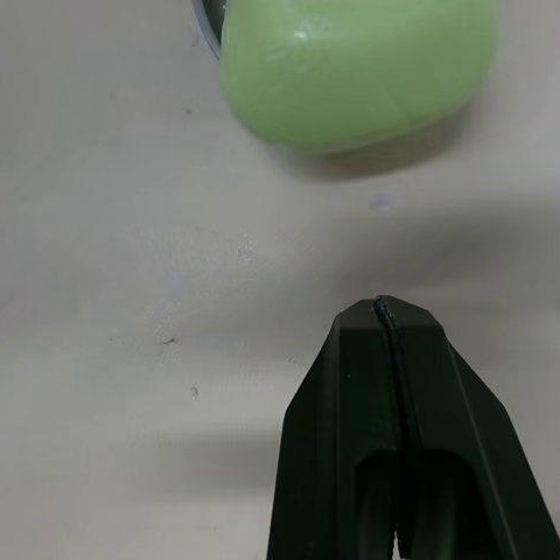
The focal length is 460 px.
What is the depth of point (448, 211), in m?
0.11
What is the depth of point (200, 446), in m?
0.11
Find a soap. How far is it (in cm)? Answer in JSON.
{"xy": [355, 64], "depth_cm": 7.5}
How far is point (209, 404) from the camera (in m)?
0.11
